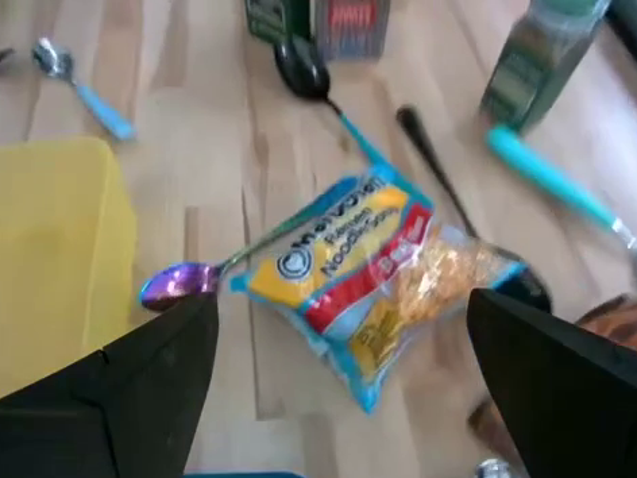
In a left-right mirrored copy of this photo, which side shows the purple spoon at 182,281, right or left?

right

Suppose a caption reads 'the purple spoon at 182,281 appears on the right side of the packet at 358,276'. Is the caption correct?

no

